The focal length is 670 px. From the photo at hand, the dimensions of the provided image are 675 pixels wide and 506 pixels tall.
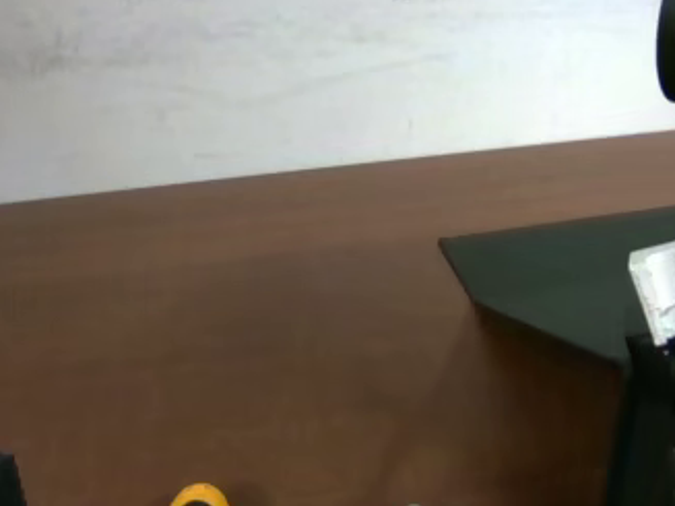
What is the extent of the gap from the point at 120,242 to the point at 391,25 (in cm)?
28.7

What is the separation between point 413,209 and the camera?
0.539 m

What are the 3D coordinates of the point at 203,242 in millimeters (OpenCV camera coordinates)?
(-103, -8, 515)

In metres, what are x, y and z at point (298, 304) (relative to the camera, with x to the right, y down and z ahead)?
(-0.025, 0.033, 0.436)

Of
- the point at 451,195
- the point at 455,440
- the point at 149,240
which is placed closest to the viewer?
the point at 455,440

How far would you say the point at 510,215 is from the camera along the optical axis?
52.2 centimetres

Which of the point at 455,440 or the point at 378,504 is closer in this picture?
the point at 378,504

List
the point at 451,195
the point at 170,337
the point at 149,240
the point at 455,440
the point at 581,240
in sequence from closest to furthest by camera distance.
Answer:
1. the point at 455,440
2. the point at 170,337
3. the point at 581,240
4. the point at 149,240
5. the point at 451,195

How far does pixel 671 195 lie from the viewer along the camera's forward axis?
21.13 inches

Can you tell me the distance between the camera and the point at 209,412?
355mm

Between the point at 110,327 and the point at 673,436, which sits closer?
the point at 673,436

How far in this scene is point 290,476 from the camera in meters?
0.315

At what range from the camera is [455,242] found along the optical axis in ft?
1.608

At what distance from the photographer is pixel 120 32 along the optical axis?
1.782ft

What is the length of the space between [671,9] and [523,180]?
1.265 feet

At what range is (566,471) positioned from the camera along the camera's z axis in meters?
0.306

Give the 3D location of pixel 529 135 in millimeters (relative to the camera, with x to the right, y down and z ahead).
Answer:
(183, -112, 636)

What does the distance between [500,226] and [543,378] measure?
0.173m

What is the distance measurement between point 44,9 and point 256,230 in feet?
0.795

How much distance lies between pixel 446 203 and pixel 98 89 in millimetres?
306

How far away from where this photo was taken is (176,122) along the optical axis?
1.918ft

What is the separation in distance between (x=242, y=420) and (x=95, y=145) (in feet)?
1.112

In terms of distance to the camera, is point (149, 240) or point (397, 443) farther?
point (149, 240)
